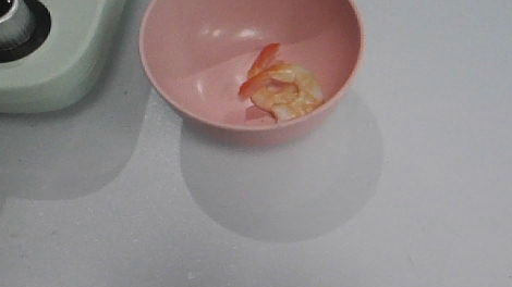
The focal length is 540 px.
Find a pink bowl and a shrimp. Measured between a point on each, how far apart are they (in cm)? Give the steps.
Pink bowl: pixel (207, 24), depth: about 35.8 cm
Shrimp: pixel (284, 89), depth: about 35.3 cm
Gap in the image plane: about 6.8 cm
Depth gap = 35.8 - 35.3 = 0.5 cm
Total distance = sqrt(gap in the image plane^2 + depth gap^2) = sqrt(6.8^2 + 0.5^2) = 6.8 cm
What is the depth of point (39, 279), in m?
0.320
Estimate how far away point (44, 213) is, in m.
0.336
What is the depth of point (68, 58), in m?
0.310
